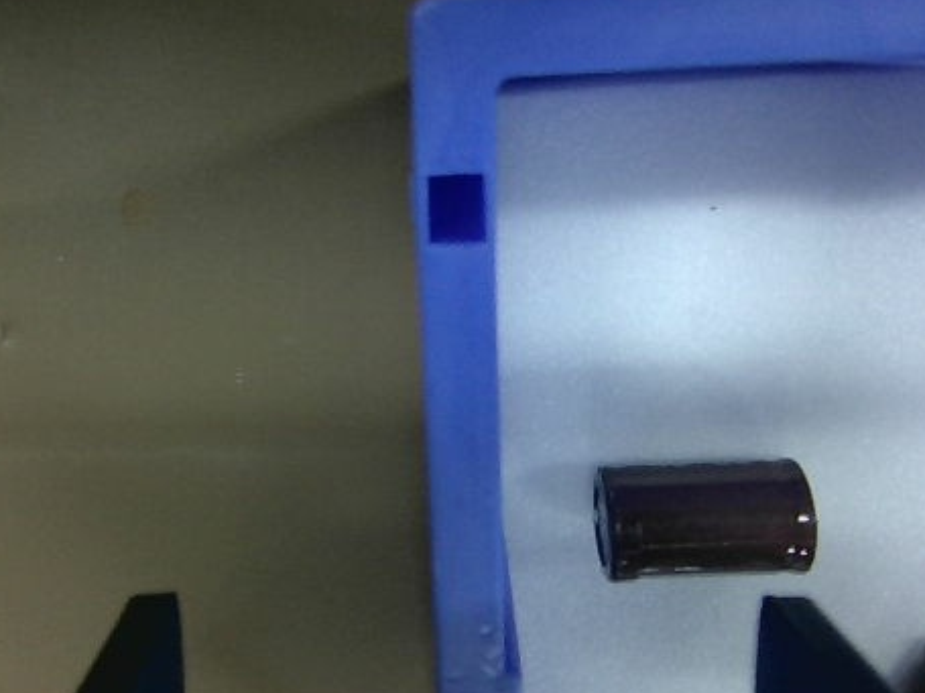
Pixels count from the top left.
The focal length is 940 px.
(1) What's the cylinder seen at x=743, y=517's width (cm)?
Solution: 2.8 centimeters
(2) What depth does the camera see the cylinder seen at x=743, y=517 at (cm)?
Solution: 23.7 centimeters
